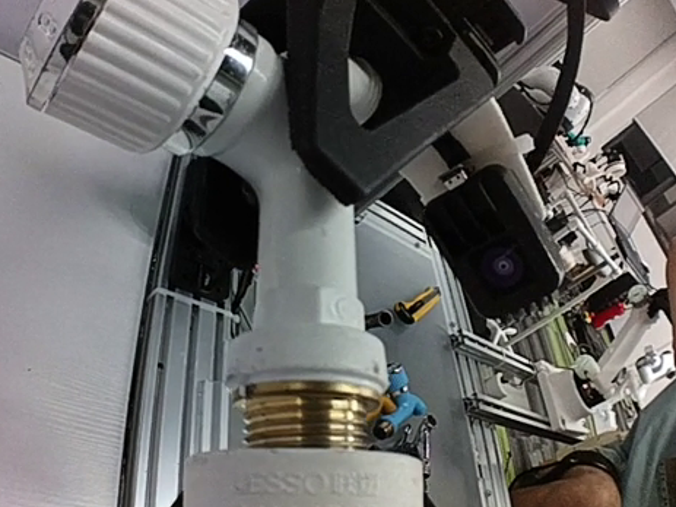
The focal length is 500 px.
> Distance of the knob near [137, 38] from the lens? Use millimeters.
Close to 67 millimeters.
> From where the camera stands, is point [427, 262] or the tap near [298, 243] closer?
The tap near [298, 243] is closer to the camera.
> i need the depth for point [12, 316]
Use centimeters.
Point [12, 316] sits about 36.9 centimeters away.
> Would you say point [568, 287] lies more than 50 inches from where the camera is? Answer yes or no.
Yes.
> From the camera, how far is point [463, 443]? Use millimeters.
I'd estimate 694 millimeters.
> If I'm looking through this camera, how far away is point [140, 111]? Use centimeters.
The camera is 7.5 centimeters from point [140, 111].
